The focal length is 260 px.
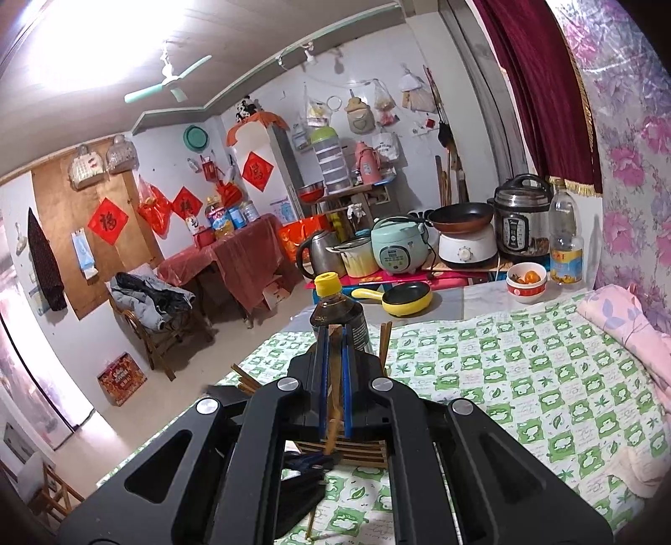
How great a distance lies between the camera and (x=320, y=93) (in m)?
2.164

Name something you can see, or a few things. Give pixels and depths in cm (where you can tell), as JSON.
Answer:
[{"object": "bowl", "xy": [526, 281], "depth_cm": 55.3}, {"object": "loose chopstick", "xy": [310, 522]}, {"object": "holder", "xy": [348, 451], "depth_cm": 28.9}, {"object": "yellow cap", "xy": [327, 284], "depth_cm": 33.1}, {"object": "yellow pan", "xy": [405, 298], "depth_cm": 72.6}, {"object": "pink quilt", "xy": [625, 327]}]

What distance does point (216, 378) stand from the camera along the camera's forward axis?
1474 millimetres

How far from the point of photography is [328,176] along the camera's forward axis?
2.171 metres

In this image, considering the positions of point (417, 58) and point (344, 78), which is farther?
point (344, 78)

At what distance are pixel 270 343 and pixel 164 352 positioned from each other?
1718mm

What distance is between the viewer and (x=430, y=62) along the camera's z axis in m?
1.518

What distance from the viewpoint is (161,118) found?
1.897 m

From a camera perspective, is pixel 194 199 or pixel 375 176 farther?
pixel 194 199

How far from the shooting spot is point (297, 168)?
8.573 ft

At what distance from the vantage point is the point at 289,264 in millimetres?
2390

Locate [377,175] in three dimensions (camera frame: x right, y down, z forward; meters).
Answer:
(0.344, -0.780, 2.046)

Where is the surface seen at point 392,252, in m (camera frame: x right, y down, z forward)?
(0.206, -0.059, 0.927)

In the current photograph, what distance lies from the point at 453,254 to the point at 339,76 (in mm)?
2204

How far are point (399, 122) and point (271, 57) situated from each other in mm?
1370

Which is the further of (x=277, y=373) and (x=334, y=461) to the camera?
(x=277, y=373)

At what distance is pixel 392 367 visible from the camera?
50.6 centimetres

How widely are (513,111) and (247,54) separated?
229.3 centimetres
